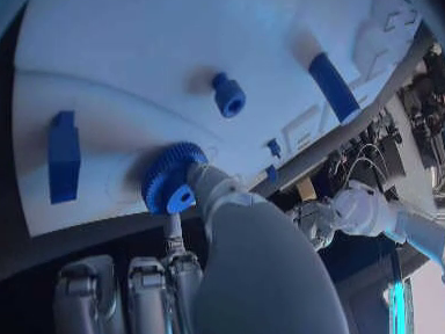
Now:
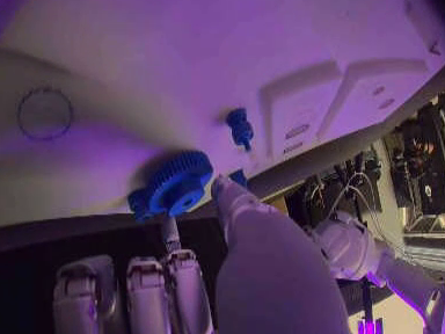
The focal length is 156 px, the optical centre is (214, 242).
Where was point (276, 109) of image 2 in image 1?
[290, 135]
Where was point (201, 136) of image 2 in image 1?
[254, 154]
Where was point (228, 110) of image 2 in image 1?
[268, 141]
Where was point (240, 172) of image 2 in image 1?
[272, 166]
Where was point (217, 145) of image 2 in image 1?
[261, 156]
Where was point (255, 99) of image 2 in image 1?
[279, 133]
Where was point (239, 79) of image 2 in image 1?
[273, 130]
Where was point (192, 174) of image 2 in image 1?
moved
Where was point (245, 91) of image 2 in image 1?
[275, 132]
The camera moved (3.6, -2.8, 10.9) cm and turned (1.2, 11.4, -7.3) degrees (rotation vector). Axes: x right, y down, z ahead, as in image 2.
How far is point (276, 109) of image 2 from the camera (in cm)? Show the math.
Same point in image 1: (290, 135)
Lens distortion: too large to triangulate
Depth by eye ≈ 8.4 cm
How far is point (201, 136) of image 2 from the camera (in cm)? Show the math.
Same point in image 1: (254, 154)
Lens distortion: too large to triangulate
Depth by eye ≈ 10.0 cm
